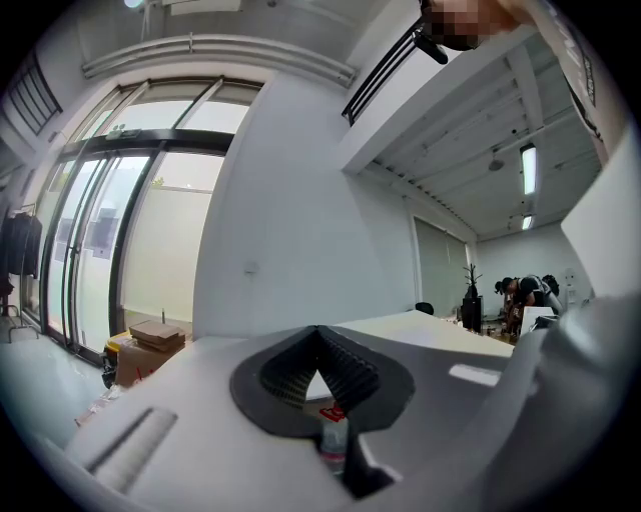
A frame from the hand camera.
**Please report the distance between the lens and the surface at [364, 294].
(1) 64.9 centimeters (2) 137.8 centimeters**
(2)

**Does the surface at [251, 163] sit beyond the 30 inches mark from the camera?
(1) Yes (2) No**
(1)

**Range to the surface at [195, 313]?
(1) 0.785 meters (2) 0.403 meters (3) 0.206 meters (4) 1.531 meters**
(1)

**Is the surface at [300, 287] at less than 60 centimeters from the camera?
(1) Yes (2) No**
(2)

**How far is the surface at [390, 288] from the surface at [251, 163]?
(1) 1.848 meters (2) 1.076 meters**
(1)

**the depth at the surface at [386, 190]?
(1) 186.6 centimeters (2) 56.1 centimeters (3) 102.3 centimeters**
(1)

